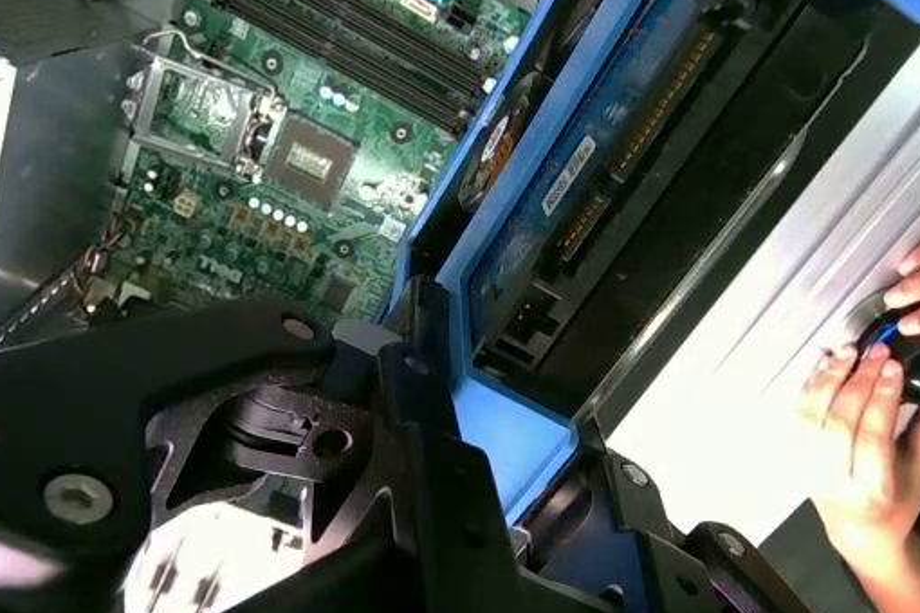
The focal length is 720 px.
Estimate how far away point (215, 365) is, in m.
0.093
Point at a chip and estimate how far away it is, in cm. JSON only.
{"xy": [309, 161], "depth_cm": 39.2}
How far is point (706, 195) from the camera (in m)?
0.124
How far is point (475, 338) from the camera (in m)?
0.146
